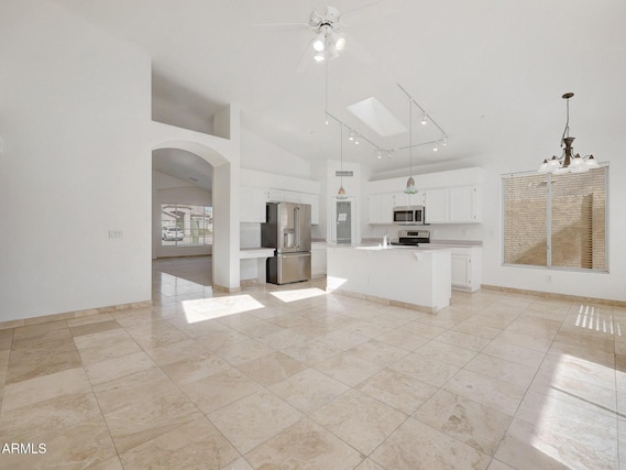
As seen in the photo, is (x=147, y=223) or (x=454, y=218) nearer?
(x=147, y=223)

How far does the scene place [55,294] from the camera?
4.06 meters

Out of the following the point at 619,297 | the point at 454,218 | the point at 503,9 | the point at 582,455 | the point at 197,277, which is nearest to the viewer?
the point at 582,455

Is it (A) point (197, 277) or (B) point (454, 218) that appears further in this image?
(A) point (197, 277)

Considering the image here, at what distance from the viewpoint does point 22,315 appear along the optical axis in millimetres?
3859

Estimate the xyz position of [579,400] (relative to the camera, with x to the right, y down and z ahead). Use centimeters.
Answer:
(201, 125, 216)

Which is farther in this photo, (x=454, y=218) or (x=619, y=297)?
(x=454, y=218)

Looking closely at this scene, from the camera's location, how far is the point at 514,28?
3.14 meters

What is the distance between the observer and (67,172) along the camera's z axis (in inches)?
161

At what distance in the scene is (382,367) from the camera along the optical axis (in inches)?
105

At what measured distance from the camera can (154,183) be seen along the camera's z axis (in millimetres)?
11902

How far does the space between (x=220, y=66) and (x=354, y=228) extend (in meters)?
4.93

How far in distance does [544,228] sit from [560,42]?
12.1ft

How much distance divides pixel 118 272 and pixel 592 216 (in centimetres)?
808

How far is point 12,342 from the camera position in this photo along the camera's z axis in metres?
3.32

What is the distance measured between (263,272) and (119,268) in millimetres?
3178

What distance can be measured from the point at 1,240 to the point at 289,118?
4.82 meters

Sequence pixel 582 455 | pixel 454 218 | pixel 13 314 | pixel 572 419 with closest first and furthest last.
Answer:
1. pixel 582 455
2. pixel 572 419
3. pixel 13 314
4. pixel 454 218

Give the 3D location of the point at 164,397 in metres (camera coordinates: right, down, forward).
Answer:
(-1.12, 1.23, 2.22)

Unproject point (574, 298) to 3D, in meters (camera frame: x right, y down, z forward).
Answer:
(4.78, 1.16, 5.21)

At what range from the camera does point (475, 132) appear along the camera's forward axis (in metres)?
5.47

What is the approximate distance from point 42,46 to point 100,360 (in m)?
4.14

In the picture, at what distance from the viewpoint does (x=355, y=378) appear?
2.49 metres
